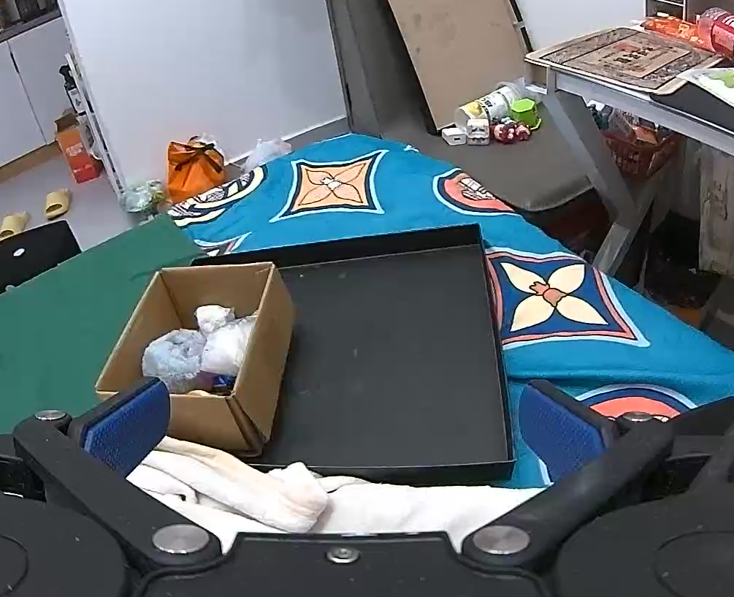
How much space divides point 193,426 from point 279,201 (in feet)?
1.580

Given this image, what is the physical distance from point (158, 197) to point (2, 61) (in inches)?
56.82

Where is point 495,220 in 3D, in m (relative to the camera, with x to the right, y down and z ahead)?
(0.171, -0.102, 0.704)

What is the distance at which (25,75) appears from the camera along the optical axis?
6.970ft

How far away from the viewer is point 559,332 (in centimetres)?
55.2

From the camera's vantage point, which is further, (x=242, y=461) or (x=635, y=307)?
(x=635, y=307)

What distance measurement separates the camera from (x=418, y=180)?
818mm

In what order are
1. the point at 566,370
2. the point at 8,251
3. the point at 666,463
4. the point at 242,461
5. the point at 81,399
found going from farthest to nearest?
the point at 8,251
the point at 81,399
the point at 566,370
the point at 242,461
the point at 666,463

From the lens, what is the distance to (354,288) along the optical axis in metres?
0.656

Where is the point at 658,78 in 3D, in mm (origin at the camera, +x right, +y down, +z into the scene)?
(317, -228, 491)

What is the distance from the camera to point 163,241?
82.6cm

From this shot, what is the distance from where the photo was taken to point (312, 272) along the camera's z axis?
69.3cm

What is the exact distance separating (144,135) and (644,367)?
63.05 inches

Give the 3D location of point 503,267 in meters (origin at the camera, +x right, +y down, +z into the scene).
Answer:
(0.162, -0.035, 0.631)

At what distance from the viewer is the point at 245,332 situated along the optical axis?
51.4 centimetres

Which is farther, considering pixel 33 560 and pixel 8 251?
pixel 8 251

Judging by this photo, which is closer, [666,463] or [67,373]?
[666,463]

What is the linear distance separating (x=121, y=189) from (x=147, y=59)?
0.458m

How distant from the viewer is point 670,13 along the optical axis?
0.633 meters

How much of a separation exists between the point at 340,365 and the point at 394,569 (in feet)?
1.688

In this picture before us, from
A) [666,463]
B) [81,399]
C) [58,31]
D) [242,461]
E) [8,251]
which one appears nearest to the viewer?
[666,463]

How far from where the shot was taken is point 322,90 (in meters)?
1.870

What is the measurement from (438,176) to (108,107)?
121.3 centimetres
